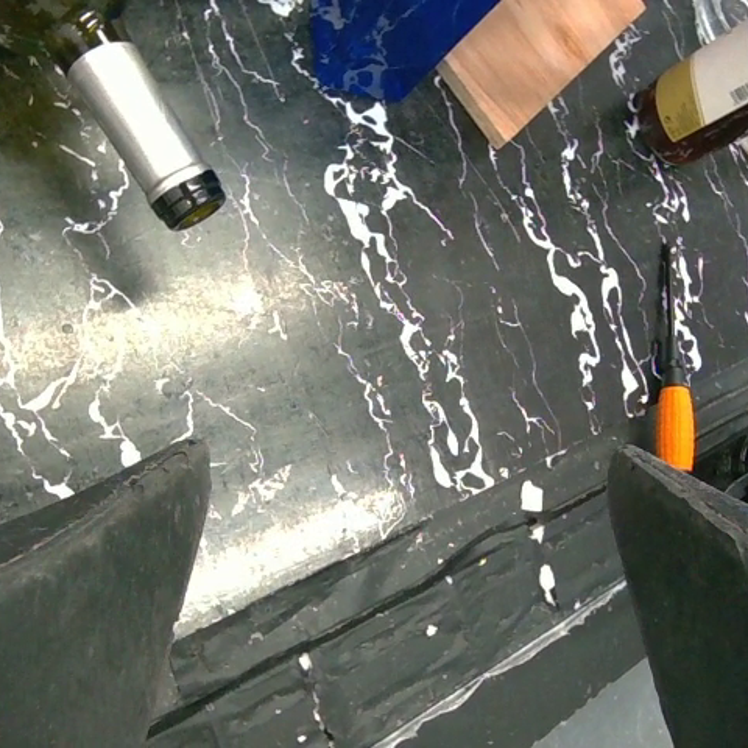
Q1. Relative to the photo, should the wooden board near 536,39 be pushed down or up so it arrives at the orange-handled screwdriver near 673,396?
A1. down

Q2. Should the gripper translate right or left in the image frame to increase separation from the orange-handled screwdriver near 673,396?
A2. left

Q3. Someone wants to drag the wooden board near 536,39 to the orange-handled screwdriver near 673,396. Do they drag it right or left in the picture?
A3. right

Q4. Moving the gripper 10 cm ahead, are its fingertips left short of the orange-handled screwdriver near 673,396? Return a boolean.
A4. true

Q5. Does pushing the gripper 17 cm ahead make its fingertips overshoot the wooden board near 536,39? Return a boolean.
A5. false

